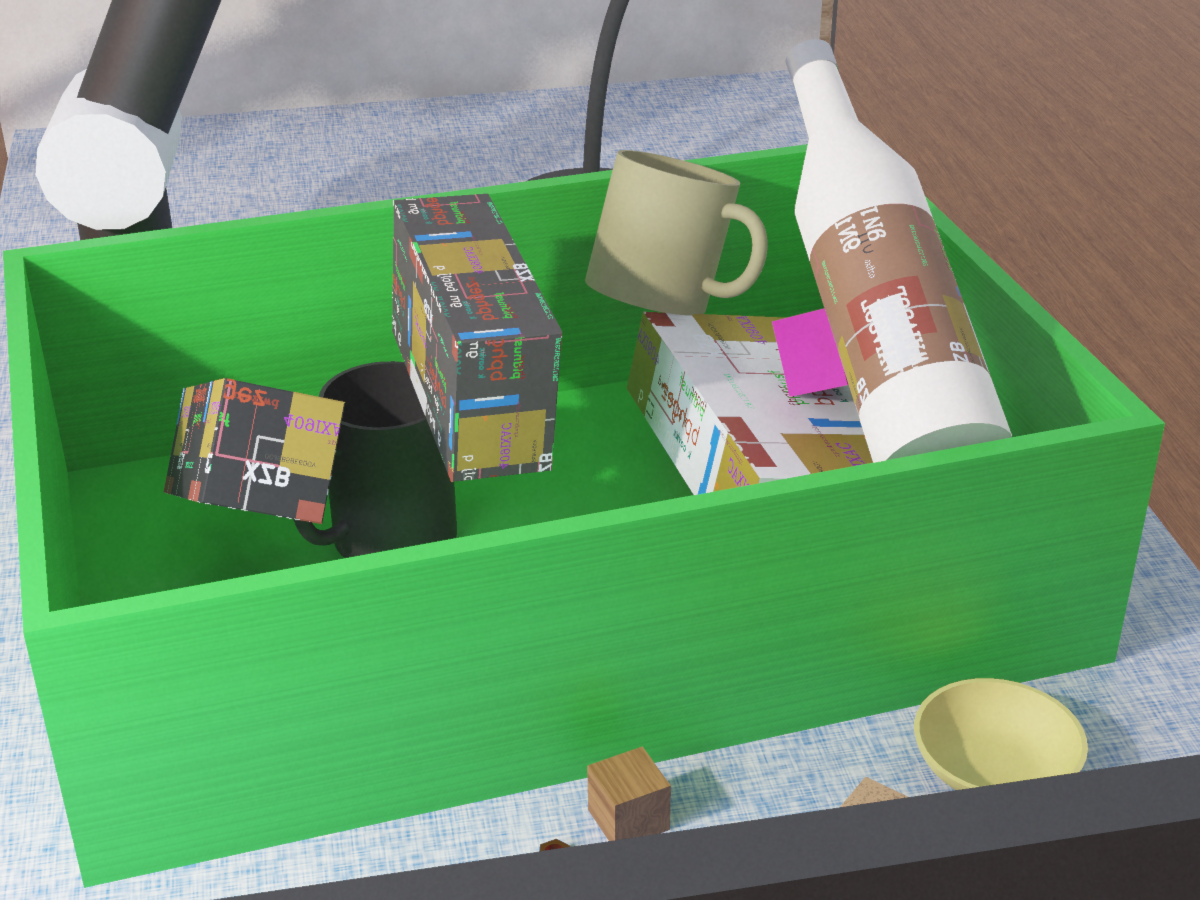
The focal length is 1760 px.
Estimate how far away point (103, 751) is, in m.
0.865
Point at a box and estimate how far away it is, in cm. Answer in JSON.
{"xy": [474, 337], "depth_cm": 97.3}
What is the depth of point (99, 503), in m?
1.187
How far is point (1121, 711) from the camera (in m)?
1.018
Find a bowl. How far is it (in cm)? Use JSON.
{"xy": [997, 734], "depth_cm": 99.6}
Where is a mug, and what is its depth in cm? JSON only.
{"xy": [669, 235], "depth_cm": 114.2}
